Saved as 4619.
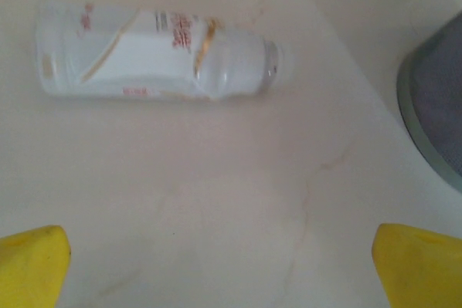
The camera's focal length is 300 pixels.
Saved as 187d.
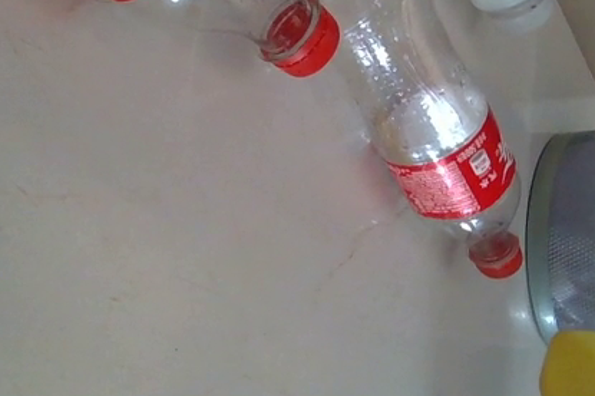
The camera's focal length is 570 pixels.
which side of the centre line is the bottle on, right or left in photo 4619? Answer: Left
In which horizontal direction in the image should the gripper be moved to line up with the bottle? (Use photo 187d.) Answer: Right
